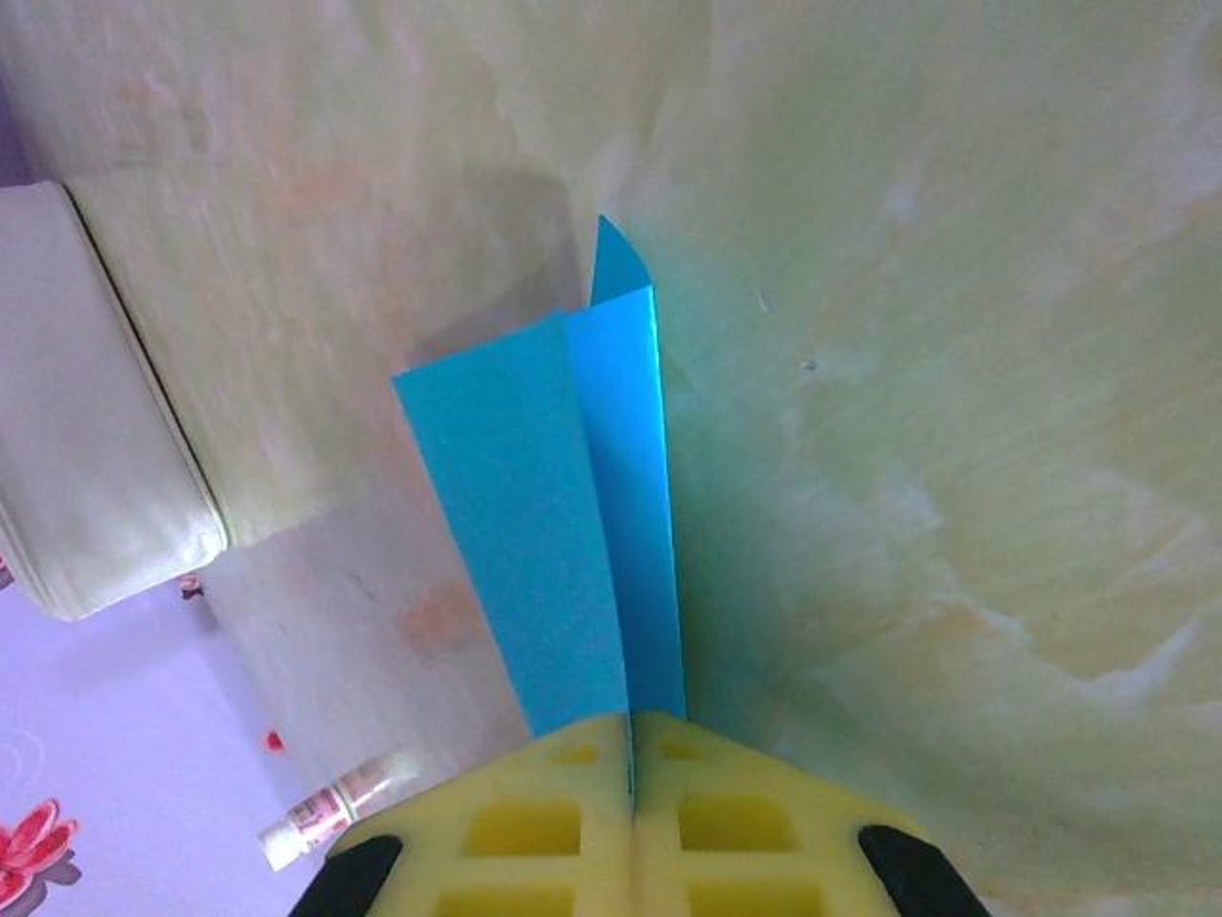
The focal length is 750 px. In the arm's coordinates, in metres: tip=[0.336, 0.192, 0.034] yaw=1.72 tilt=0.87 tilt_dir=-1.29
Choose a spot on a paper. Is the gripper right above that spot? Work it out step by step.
Paper: at (545, 516)
Where the gripper would land: (744, 665)
Error right in the image ≈ -0.036 m
Error up in the image ≈ 0.010 m
Image right, in the arm's axes = (cos(yaw), sin(yaw)) = (cos(1.72), sin(1.72)) = (-0.149, 0.989)
Image up, in the arm's axes = (-sin(yaw), cos(yaw)) = (-0.989, -0.149)
Move = error right · image right + error up · image up = -0.036 · (-0.149, 0.989) + 0.010 · (-0.989, -0.149) = (-0.005, -0.037) m
New position = tip + move = (0.336, 0.192) + (-0.005, -0.037) = (0.331, 0.155) m
Length of the move = √((-0.005)² + (-0.037)²) = 0.037 m
Lined up (within 0.02 m)? 0.037 ≥ 0.02, so no
